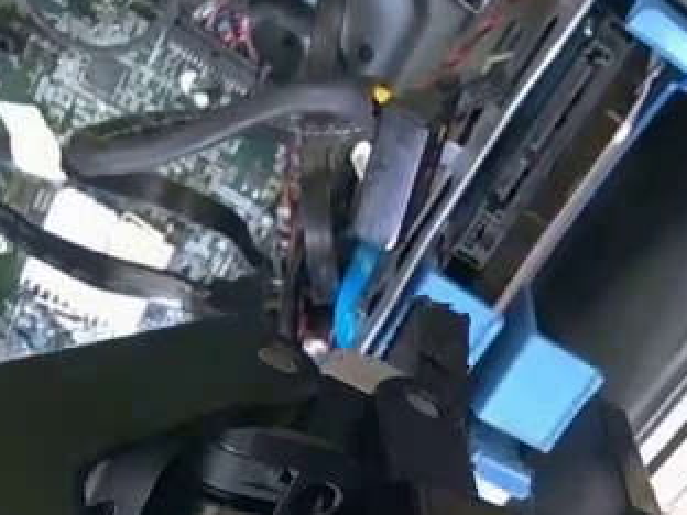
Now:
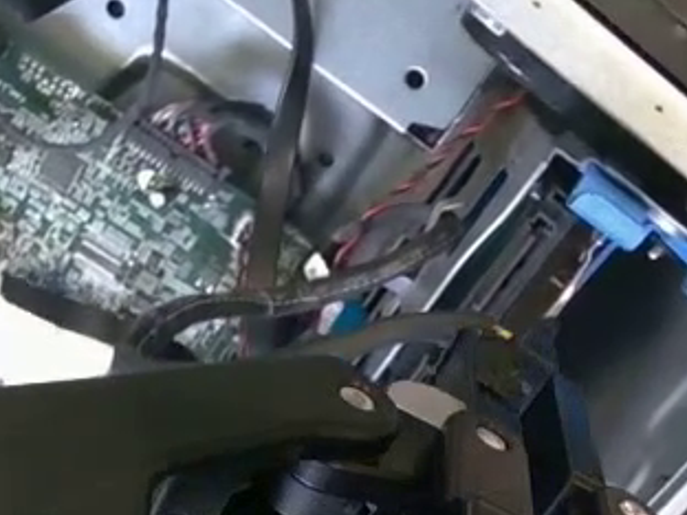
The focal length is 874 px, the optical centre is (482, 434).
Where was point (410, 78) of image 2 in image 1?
out of view
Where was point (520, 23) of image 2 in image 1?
out of view
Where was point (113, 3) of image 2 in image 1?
out of view
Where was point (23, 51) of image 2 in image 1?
out of view
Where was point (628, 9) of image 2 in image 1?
out of view
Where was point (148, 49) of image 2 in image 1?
out of view
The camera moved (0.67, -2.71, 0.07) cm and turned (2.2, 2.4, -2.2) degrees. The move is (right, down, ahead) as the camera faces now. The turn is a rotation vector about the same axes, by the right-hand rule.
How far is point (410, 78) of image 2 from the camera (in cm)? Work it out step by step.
Match in image 1: out of view, so can't triangulate
Estimated depth ≈ 21.6 cm
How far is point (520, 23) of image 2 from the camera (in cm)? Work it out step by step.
Match in image 1: out of view, so can't triangulate
Estimated depth ≈ 14.8 cm
